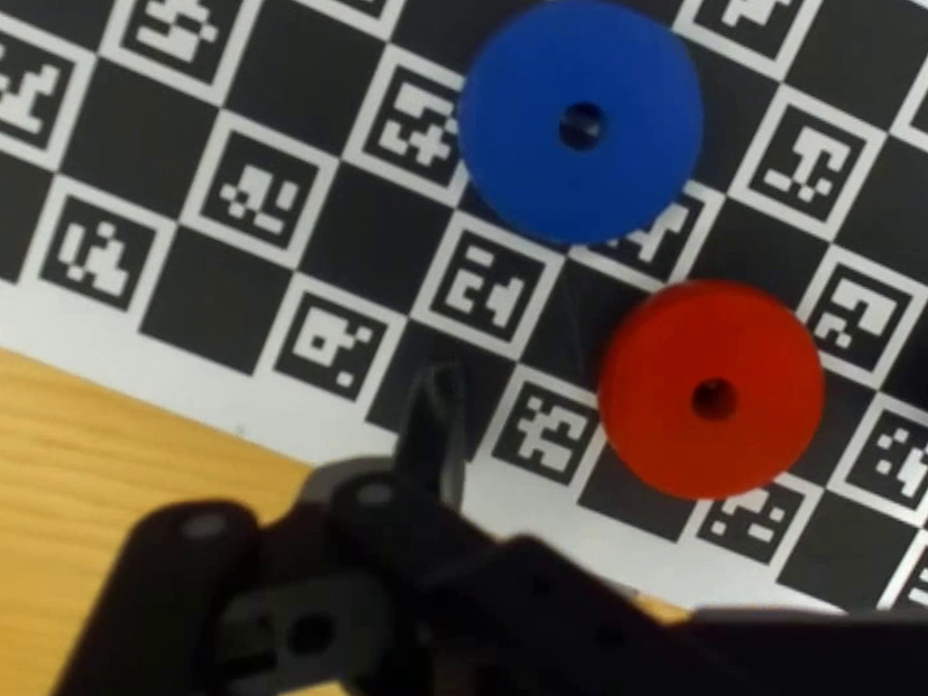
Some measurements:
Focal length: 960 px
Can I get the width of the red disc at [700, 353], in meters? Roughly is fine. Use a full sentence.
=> Side to side, the width of the red disc at [700, 353] is about 0.04 m.
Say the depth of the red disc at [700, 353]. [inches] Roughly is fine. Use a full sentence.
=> From the lens, the red disc at [700, 353] is about 6 in away.
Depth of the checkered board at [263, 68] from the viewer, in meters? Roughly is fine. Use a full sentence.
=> The camera sees the checkered board at [263, 68] at a depth of 0.15 m.
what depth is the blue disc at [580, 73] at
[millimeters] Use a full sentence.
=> The blue disc at [580, 73] is at a depth of 143 mm.
